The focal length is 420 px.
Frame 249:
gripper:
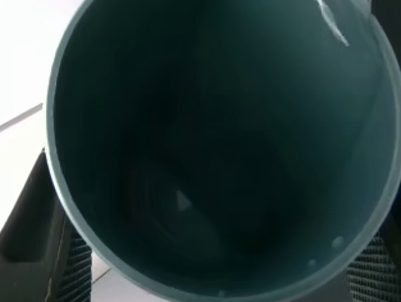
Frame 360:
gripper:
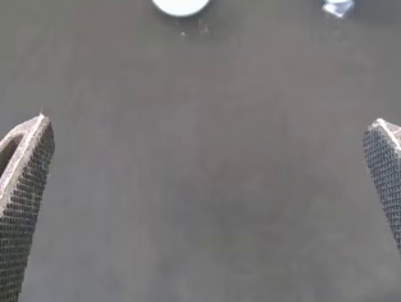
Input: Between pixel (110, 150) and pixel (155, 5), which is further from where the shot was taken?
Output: Pixel (155, 5).
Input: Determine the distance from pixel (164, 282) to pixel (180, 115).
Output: 14.8 cm.
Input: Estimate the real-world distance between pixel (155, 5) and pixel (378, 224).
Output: 30.7 cm.
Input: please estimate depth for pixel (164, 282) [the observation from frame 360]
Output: 30.2 cm.
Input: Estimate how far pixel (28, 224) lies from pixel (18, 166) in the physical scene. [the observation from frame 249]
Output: 43.7 cm.
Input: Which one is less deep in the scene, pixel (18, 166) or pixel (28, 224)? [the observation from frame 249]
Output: Pixel (28, 224).
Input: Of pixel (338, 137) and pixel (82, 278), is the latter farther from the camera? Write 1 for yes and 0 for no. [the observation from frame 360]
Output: 0
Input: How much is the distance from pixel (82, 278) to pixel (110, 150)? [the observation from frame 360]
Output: 11.0 cm.
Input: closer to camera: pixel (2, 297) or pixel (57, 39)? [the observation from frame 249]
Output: Pixel (2, 297).
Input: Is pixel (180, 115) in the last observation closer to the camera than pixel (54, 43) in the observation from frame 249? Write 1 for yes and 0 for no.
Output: 1
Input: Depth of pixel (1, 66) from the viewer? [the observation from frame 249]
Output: 41.3 cm.
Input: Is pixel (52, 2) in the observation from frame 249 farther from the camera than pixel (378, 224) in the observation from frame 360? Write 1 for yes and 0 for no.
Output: 1
